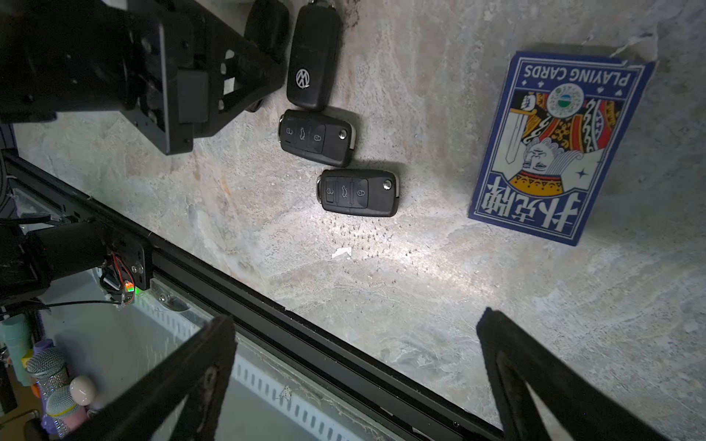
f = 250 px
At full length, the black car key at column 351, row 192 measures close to 67 millimeters.
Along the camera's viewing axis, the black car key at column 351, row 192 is 193 millimeters out.
